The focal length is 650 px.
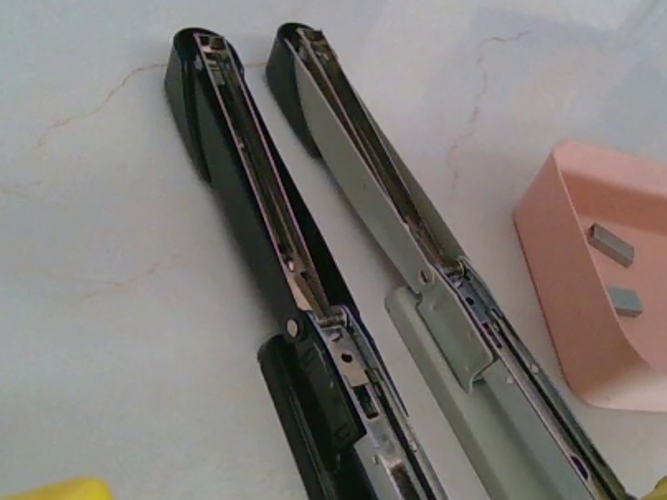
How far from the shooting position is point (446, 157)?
33.9 cm

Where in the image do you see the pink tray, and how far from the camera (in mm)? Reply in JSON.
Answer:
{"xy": [575, 316], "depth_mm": 271}

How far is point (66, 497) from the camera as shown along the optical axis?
85 millimetres

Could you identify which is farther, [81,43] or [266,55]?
[266,55]

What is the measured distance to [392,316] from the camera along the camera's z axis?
259 millimetres

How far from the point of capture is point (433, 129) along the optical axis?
0.349 metres

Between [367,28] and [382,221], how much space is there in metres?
0.167

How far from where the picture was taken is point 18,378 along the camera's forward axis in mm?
194

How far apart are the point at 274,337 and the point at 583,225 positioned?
0.671 ft

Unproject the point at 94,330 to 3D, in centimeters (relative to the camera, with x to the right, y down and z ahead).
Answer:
(-7.5, 2.6, 21.1)

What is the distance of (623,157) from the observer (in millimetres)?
325

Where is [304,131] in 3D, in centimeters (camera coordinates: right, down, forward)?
(-1.3, -5.4, 29.9)

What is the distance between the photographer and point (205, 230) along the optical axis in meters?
0.251

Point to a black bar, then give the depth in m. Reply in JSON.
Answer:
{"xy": [284, 316], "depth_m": 0.220}

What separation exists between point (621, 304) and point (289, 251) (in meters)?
0.182

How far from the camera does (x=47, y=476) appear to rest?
0.181 m

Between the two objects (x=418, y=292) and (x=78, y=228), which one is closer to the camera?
(x=78, y=228)

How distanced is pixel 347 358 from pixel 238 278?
0.191 feet

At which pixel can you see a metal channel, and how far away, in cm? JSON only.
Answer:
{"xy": [466, 355], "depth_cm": 23.6}

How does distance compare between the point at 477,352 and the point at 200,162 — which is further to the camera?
the point at 200,162
